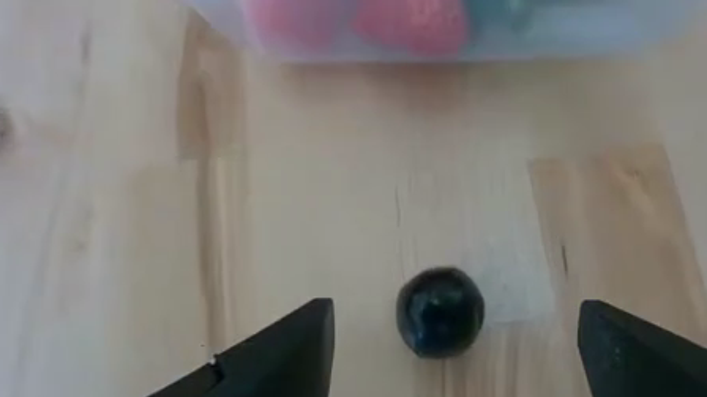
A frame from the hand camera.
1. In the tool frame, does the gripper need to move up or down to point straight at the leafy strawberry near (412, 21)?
up
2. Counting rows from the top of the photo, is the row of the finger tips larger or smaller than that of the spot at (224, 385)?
smaller
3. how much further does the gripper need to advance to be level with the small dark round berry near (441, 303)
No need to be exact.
2 cm
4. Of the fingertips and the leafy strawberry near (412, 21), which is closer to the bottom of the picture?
the fingertips
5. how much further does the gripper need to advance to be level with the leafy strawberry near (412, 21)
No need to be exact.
6 cm
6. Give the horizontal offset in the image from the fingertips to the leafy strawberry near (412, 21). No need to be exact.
left by 1 cm
